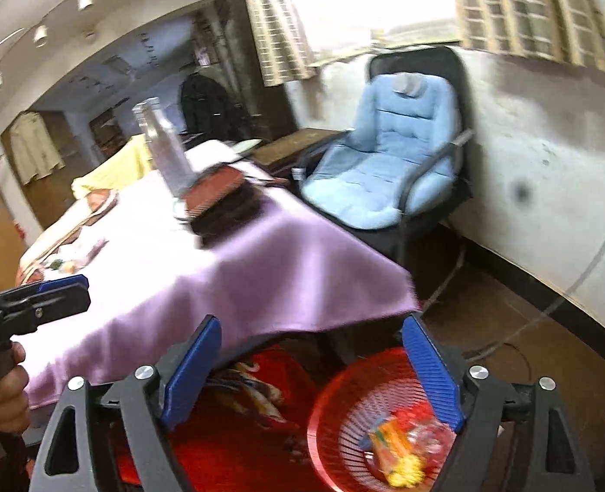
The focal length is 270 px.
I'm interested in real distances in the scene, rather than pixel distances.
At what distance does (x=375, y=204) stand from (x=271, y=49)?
3.681 ft

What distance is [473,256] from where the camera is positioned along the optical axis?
999mm

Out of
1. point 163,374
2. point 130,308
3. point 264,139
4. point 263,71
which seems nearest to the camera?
point 163,374

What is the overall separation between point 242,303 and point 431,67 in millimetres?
909

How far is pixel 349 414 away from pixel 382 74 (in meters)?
1.071

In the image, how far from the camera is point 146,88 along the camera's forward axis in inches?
143.90

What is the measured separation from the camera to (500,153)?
0.649 meters

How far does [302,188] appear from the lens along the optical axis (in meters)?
1.027

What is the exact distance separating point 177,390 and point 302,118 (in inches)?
81.05

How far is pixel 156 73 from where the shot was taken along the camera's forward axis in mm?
3594

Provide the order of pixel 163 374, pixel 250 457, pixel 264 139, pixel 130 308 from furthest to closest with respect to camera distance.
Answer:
pixel 264 139, pixel 250 457, pixel 130 308, pixel 163 374

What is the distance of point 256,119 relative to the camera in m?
2.040

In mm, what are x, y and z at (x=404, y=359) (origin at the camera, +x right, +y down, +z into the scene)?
(135, 151, 314)

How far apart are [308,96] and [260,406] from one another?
1.743 meters

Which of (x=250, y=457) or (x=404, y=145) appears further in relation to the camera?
(x=404, y=145)

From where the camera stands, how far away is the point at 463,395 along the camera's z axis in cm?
6.0

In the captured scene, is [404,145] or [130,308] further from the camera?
[404,145]

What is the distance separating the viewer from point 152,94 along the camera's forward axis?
377.9 cm

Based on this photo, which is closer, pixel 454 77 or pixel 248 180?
pixel 248 180

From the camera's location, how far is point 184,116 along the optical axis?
2.449m

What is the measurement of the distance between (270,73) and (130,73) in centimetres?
393.0

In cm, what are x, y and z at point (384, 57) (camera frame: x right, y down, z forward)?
(31.4, -74.1, 82.3)

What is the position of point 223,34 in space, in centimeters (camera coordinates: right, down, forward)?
(-72.4, -187.2, 174.9)
